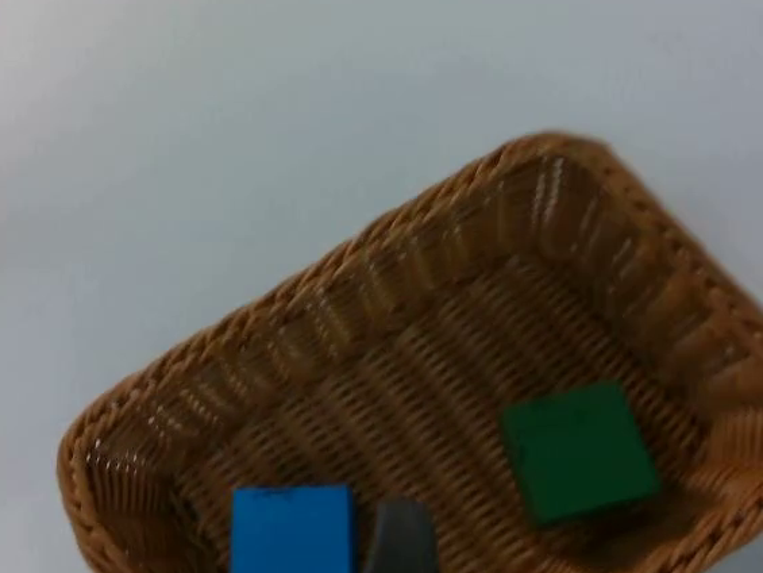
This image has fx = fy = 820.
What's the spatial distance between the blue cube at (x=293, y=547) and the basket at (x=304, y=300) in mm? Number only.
109
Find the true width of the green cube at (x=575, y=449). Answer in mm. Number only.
54
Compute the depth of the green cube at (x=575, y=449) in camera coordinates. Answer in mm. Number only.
341
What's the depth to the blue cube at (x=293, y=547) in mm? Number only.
342
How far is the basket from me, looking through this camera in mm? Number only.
375
